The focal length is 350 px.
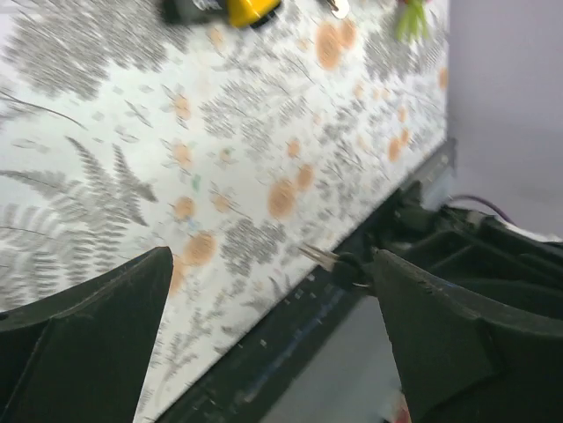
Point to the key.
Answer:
[321,256]

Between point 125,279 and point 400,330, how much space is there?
0.300 ft

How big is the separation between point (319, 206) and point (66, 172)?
0.273m

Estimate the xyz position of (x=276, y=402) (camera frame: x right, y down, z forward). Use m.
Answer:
(0.003, 0.230, 0.421)

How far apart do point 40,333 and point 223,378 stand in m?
0.310

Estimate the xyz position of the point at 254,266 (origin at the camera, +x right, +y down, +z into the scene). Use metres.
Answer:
(-0.020, 0.052, 0.346)

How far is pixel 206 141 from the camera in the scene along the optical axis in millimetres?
277

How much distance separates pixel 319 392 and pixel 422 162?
0.427 meters

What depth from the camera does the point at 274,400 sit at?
417 mm

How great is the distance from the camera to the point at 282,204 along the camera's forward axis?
36.0cm

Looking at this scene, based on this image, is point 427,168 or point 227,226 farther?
point 427,168

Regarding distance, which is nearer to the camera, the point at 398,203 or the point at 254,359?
the point at 254,359

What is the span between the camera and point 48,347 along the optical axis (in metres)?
0.070

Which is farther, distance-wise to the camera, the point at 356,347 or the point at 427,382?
the point at 356,347

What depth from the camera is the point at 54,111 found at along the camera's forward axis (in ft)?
0.646

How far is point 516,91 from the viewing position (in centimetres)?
61.2

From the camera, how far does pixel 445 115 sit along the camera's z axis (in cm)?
67.0

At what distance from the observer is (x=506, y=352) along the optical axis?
0.063 metres
